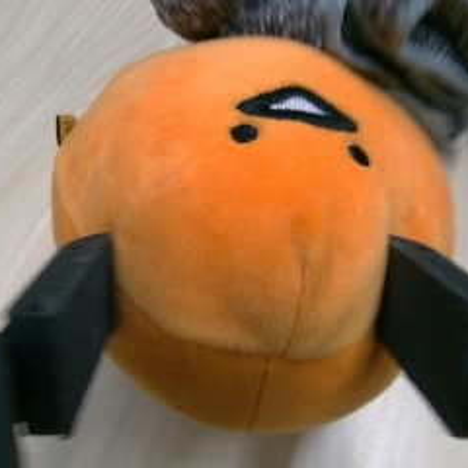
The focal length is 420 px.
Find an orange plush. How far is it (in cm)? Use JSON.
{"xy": [248, 166], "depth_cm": 8.4}
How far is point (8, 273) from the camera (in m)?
0.191
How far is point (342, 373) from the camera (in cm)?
8.6
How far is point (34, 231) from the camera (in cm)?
20.5
